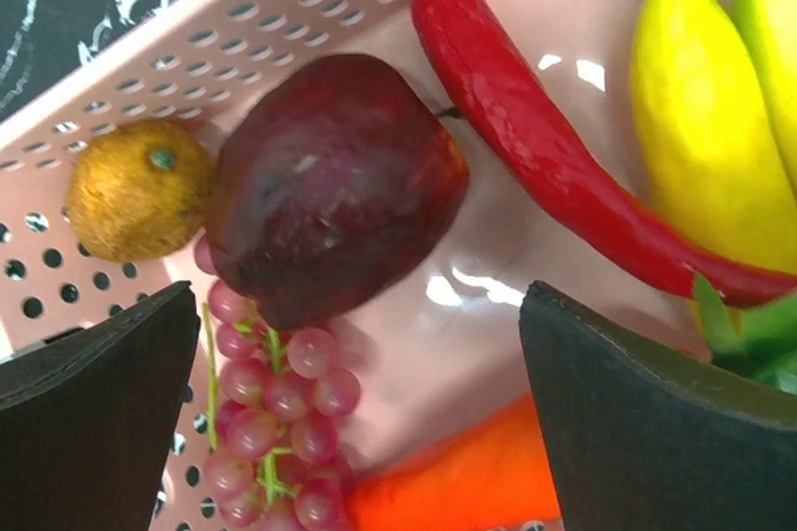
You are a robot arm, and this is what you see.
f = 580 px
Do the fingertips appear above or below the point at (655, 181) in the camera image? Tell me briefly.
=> In the camera image, the fingertips are below the point at (655, 181).
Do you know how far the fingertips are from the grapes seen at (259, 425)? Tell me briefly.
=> Close to 9.1 cm.
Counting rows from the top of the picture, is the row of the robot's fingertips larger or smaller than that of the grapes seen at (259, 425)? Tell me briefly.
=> The row number is smaller for the robot's fingertips.
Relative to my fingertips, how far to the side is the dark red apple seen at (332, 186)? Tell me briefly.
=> Should be 0.6 cm to the left.
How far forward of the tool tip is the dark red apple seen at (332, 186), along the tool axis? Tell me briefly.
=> The dark red apple seen at (332, 186): 2.5 cm.
